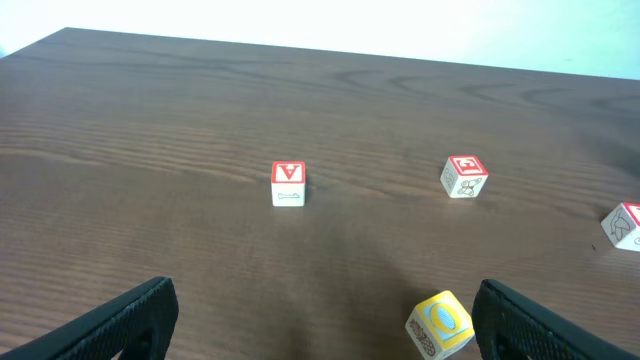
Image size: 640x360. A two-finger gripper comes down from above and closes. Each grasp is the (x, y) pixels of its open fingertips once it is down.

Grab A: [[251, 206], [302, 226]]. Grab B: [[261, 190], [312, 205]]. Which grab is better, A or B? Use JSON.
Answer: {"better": "B", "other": "misses"}

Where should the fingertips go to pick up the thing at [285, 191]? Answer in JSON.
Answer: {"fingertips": [[261, 190], [315, 189]]}

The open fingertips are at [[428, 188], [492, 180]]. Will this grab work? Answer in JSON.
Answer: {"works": true}

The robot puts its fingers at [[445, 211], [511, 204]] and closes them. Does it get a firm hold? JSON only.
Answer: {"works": false, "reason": "misses"}

